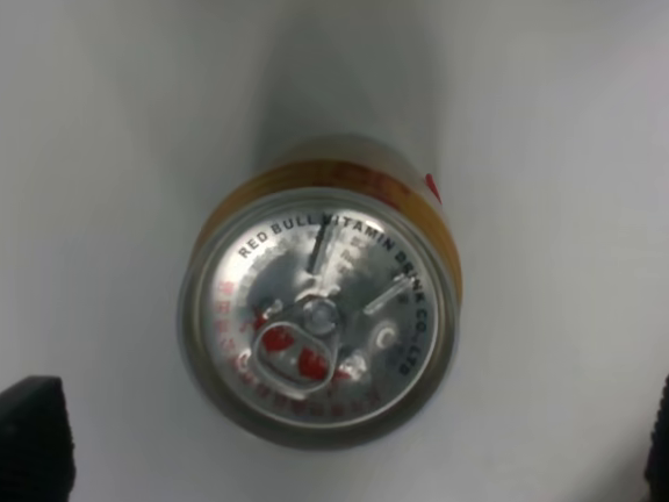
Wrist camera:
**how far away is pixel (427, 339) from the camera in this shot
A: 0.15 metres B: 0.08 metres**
A

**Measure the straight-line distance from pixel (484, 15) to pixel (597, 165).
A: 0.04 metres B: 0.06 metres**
B

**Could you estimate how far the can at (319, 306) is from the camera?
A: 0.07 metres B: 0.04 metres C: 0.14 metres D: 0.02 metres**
C

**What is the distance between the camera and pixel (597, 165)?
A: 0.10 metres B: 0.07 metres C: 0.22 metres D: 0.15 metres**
C

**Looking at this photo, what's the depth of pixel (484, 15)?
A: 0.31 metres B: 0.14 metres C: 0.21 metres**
C

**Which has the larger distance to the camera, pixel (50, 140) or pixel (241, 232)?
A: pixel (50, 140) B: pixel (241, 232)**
A

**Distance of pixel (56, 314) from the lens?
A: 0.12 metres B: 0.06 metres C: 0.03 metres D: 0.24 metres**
D

